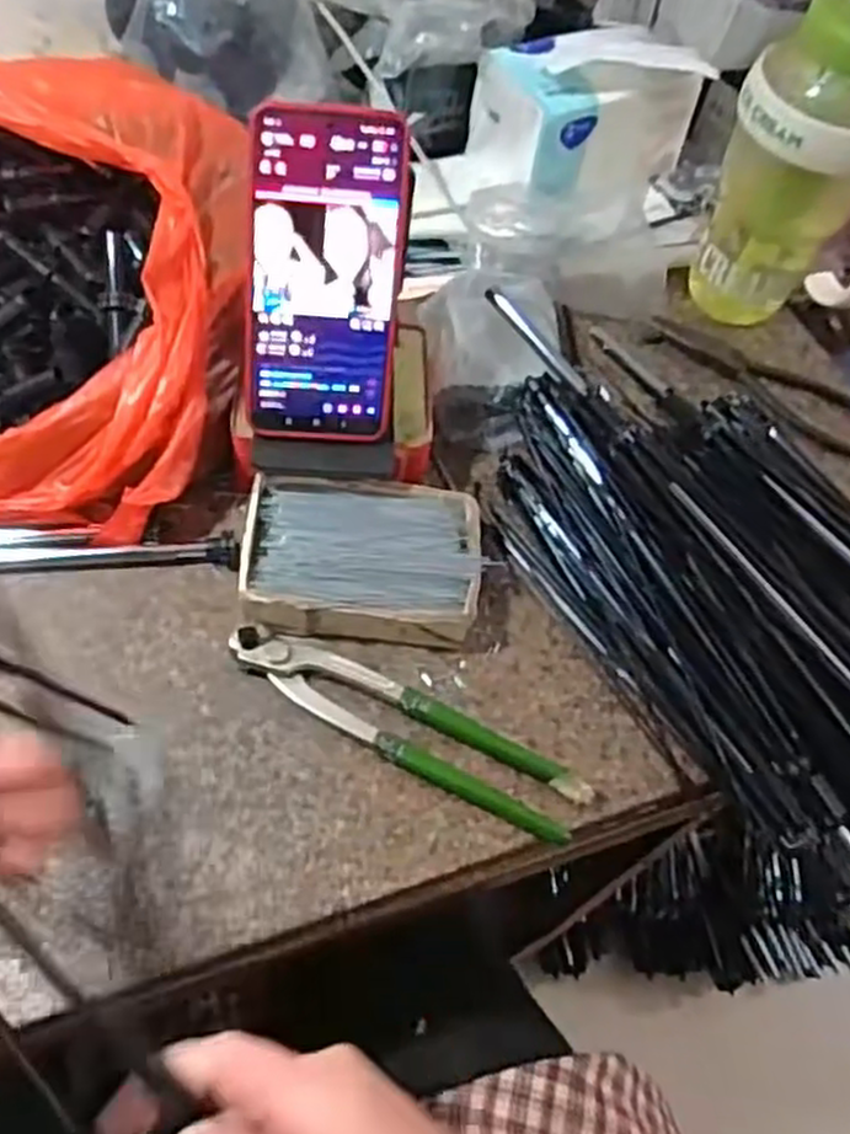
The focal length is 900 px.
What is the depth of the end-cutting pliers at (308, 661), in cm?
47.1
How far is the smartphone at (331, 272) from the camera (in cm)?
46.6
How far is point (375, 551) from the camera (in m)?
0.490
